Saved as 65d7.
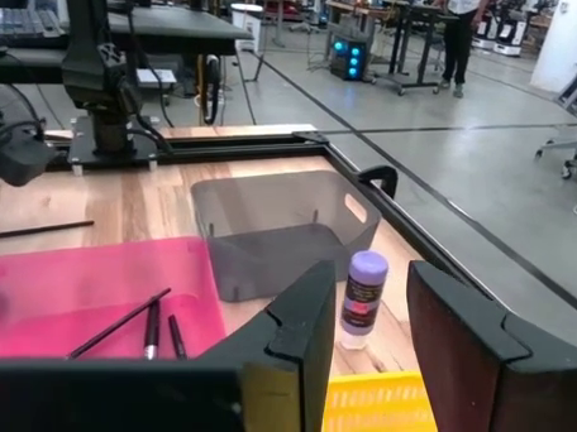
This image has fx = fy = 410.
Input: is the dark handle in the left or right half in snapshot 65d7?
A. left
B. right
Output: B.
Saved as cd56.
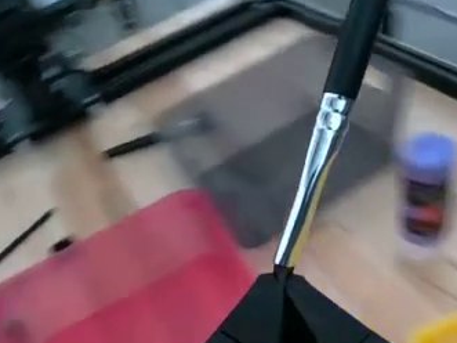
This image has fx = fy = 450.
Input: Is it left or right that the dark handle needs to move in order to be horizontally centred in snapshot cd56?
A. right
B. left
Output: B.
